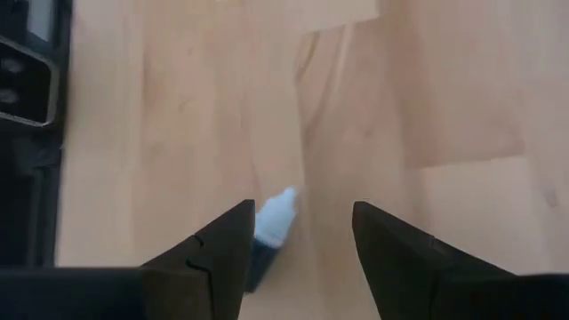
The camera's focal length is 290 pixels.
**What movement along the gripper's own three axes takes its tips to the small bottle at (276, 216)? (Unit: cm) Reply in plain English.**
Should be 1.3 cm to the left, 1.2 cm down and 1.6 cm forward.

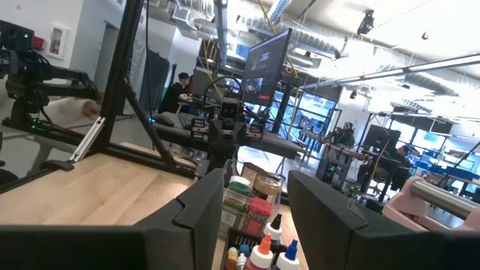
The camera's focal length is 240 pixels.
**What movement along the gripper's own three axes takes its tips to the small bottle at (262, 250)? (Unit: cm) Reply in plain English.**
Should be 2.1 cm to the right, 19.0 cm down and 14.4 cm forward.

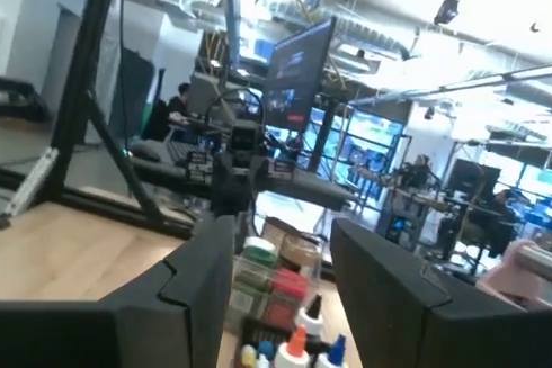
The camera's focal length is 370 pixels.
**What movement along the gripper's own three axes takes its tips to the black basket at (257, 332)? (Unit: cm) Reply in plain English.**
Should be 0.9 cm to the left, 27.7 cm down and 23.8 cm forward.

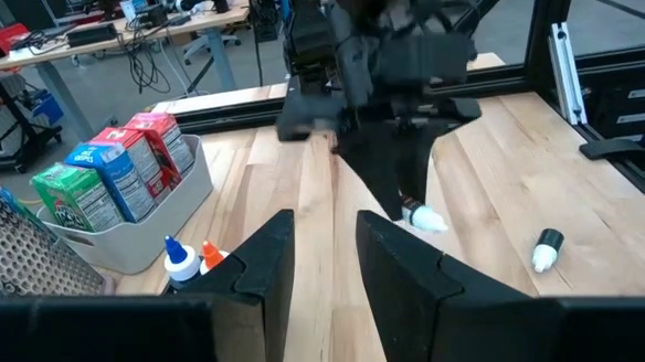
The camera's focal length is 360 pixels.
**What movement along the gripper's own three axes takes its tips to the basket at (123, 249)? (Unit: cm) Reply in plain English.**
Should be 20.8 cm to the left, 17.3 cm down and 25.4 cm forward.

